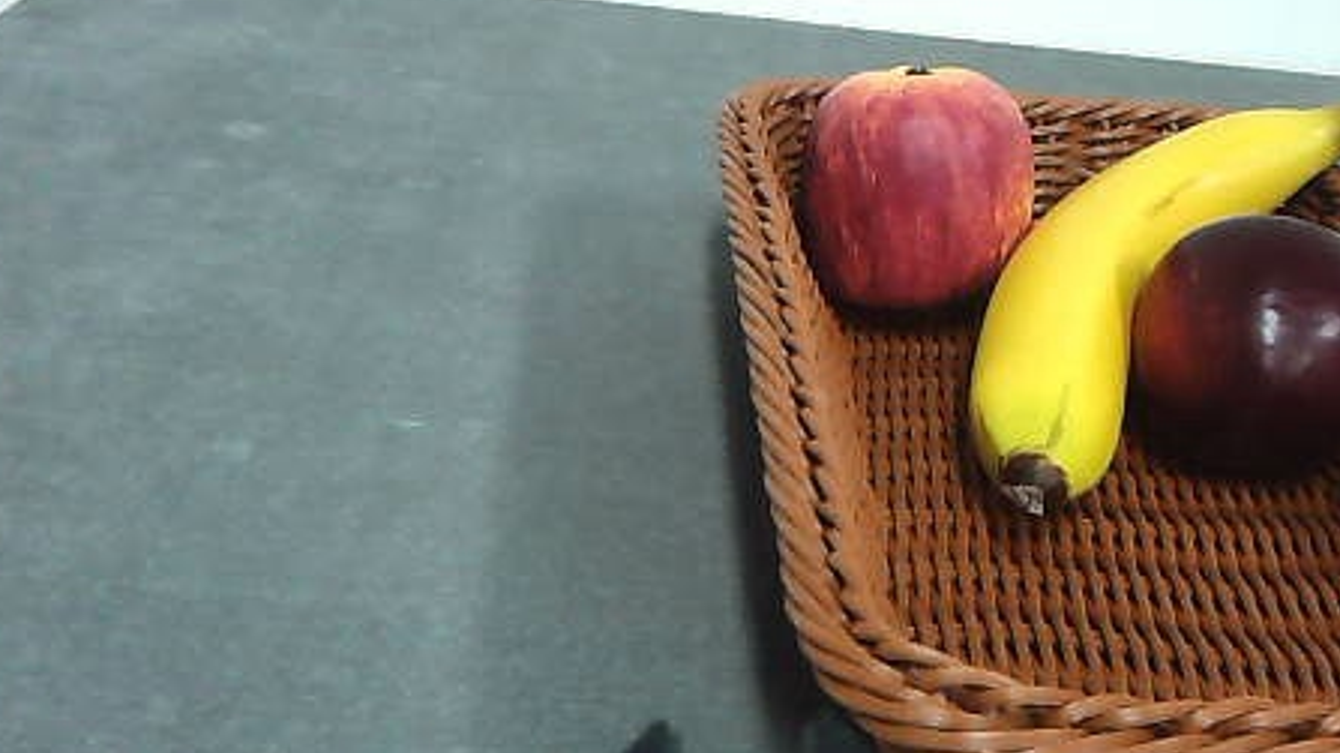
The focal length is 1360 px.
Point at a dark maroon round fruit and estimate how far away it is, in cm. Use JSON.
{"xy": [1263, 334], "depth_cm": 33.4}
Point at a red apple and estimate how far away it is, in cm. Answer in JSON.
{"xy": [918, 181], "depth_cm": 37.8}
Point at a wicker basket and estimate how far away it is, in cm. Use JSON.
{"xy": [1203, 736], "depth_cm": 20.9}
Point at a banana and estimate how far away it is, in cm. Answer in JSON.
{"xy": [1113, 286], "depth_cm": 36.4}
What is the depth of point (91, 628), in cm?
28.6
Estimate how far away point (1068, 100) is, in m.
0.45
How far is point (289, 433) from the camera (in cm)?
35.2
